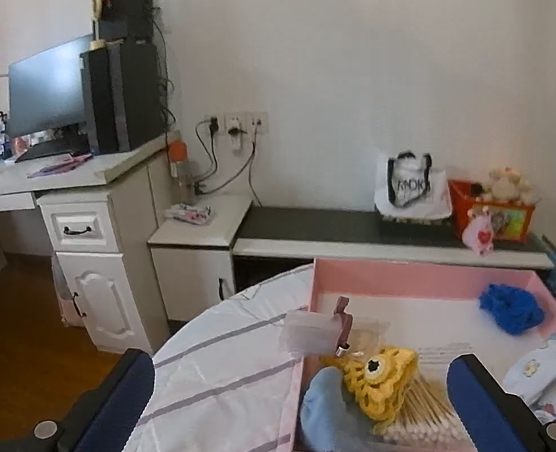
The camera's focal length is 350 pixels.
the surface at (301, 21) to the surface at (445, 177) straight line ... 0.87 m
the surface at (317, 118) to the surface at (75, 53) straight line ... 1.16 m
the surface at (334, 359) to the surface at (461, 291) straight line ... 0.25 m
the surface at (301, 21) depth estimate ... 1.29 m
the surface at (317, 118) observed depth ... 1.47 m
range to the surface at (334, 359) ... 0.32 m
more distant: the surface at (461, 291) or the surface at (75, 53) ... the surface at (75, 53)
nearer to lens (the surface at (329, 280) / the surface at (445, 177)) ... the surface at (329, 280)
